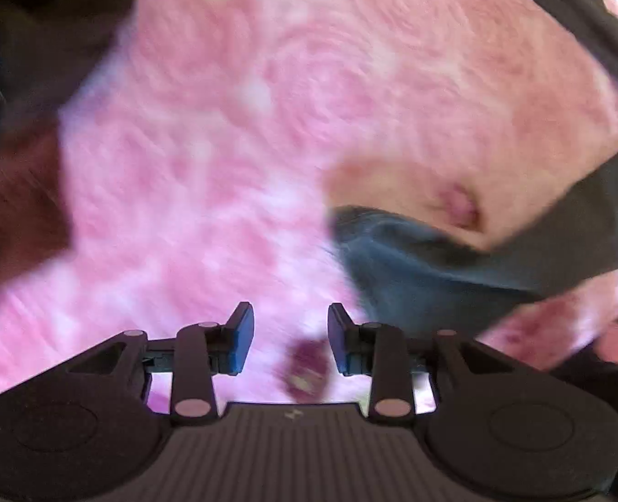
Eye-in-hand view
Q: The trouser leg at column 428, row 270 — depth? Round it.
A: Maybe 21 cm.
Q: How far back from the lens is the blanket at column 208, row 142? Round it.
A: Its depth is about 19 cm.
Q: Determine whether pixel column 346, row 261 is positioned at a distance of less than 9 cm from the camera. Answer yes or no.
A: No
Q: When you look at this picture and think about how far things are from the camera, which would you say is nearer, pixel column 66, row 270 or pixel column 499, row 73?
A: Pixel column 66, row 270 is nearer.
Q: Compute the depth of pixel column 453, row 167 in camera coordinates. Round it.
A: Roughly 22 cm from the viewpoint.
